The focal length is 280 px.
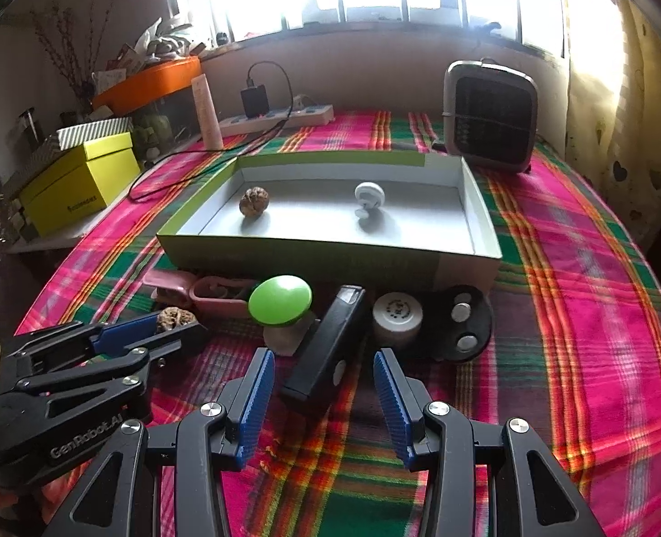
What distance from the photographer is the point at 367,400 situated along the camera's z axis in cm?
12.3

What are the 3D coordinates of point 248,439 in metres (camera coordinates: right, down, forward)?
(-0.025, 0.052, 0.071)

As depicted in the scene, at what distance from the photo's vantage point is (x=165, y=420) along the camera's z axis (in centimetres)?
11.8

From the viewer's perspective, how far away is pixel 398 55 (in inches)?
18.34

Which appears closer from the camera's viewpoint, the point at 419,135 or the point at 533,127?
the point at 533,127

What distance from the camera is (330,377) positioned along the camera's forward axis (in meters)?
0.117

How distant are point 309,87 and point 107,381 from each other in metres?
0.669

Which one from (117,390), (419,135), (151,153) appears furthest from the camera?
(151,153)

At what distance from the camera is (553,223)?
210 millimetres

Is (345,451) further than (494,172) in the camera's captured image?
No

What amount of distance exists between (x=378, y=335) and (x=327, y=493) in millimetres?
83

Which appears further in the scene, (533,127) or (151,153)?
(151,153)

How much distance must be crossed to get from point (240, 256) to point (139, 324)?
8.0cm

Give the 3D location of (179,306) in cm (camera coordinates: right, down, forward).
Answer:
(-10.6, 2.6, 17.5)

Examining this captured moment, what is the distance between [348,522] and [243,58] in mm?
787

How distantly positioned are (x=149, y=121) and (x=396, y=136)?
529 mm

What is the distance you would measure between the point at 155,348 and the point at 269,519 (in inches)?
3.83

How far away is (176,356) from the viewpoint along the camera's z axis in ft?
0.386

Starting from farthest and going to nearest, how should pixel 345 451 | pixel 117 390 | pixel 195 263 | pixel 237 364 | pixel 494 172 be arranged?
1. pixel 494 172
2. pixel 195 263
3. pixel 237 364
4. pixel 345 451
5. pixel 117 390

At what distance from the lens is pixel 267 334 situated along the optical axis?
0.499 ft

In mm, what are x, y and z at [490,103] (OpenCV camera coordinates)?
(179, -187, 234)

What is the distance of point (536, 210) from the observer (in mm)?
227

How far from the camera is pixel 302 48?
490mm
